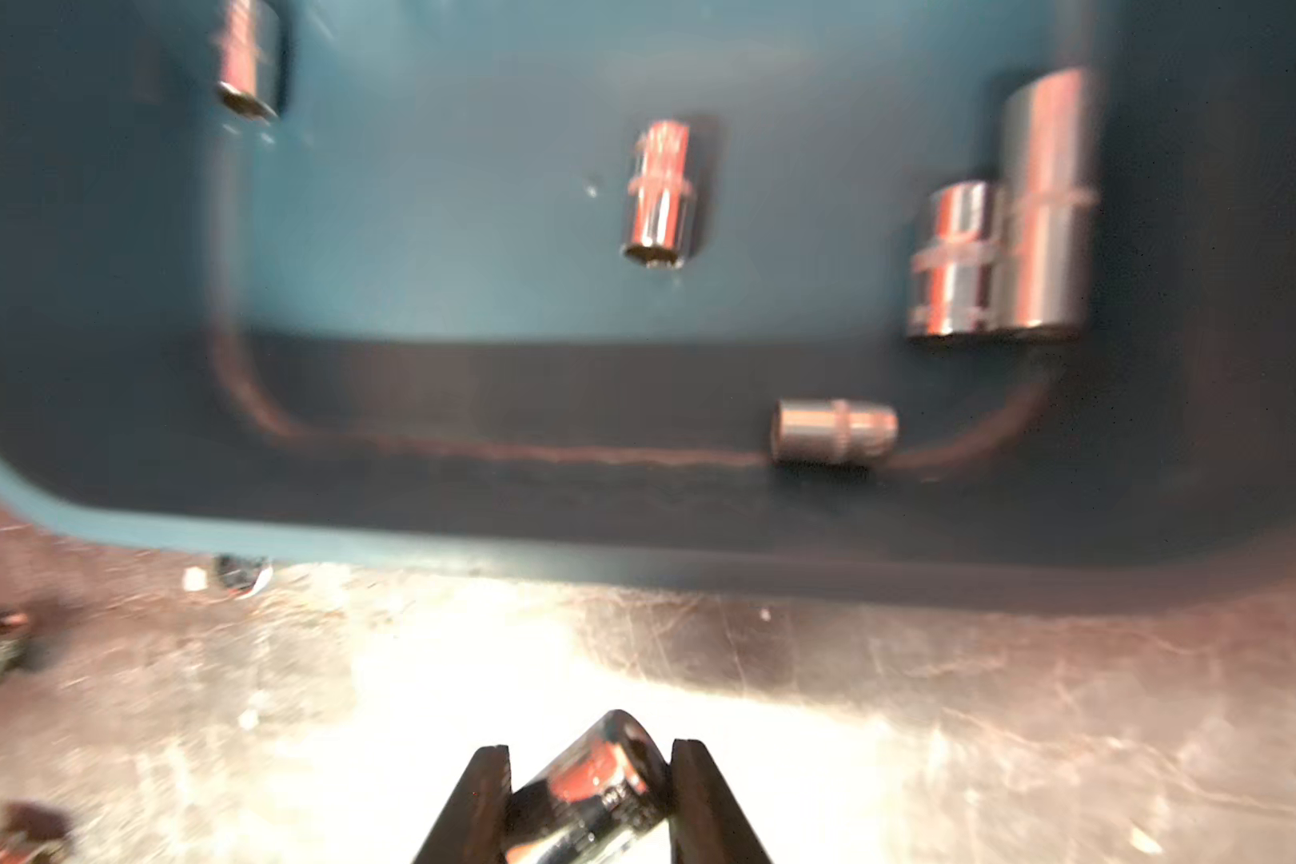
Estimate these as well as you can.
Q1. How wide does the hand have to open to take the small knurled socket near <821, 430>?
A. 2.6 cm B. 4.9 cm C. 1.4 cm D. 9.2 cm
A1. C

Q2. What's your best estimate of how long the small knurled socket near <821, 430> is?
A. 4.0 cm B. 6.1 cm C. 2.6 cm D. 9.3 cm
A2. C

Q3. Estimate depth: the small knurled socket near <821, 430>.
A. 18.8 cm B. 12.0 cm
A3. B

